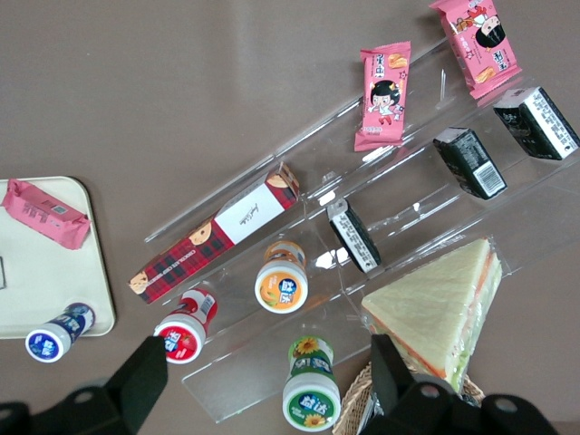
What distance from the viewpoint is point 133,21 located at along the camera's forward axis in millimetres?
459

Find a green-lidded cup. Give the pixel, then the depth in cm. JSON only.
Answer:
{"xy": [310, 393], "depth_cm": 31.9}

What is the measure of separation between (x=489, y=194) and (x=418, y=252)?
0.092 m

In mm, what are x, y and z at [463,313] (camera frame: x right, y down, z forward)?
(147, 83, 302)

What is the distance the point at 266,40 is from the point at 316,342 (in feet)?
1.256

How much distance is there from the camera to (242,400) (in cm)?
43.2

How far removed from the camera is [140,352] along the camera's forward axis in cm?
12.2

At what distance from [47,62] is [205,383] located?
48.1cm

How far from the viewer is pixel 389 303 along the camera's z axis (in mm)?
344

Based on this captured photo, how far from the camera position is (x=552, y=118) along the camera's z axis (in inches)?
13.01

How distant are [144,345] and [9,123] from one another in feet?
1.809

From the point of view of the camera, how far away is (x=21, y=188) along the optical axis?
19.85 inches

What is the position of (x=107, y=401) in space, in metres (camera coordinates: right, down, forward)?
(-0.051, 0.050, 0.094)

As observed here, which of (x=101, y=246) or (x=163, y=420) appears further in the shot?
(x=163, y=420)

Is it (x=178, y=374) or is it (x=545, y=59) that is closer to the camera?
(x=545, y=59)

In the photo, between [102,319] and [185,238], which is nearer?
[185,238]

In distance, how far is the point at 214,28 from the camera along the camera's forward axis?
456 mm

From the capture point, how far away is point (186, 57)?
0.467 m
